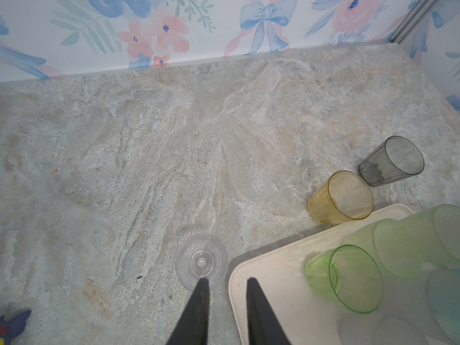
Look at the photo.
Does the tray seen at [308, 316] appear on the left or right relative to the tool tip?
Right

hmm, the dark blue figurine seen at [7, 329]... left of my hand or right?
Left

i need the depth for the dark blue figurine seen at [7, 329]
227 millimeters

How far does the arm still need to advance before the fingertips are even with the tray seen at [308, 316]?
108 millimeters

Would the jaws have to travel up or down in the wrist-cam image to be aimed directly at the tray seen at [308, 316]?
Down

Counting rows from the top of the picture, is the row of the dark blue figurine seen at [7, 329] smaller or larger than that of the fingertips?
Larger

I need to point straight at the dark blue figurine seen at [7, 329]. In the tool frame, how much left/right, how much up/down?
Left: 261 millimeters / down: 165 millimeters

